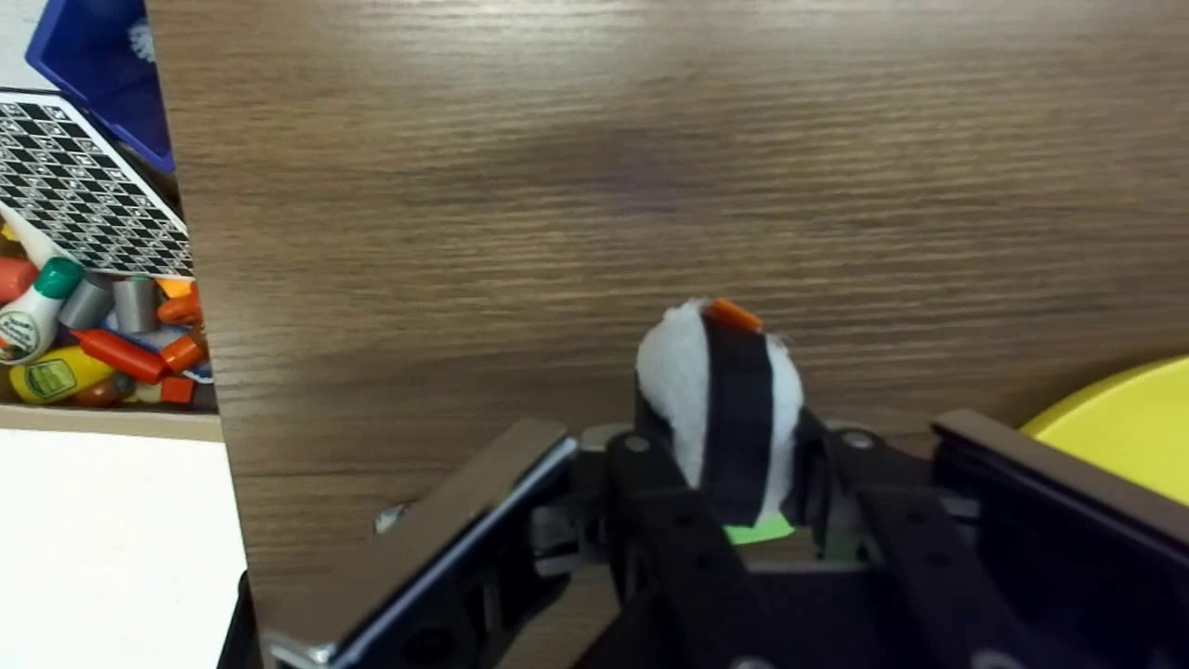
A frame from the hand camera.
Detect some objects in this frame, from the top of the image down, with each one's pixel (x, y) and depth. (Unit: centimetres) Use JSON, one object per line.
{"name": "blue plastic bin", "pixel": [83, 47], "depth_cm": 58.7}
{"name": "green plastic object", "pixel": [58, 278], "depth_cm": 81.1}
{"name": "white toy bottle", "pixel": [28, 324], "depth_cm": 82.4}
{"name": "red toy bottle", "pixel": [147, 367], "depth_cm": 84.7}
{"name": "yellow toy bottle", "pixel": [58, 374], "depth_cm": 84.8}
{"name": "cardboard box", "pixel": [157, 421], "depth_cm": 84.0}
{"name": "yellow plate", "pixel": [1132, 425], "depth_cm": 21.5}

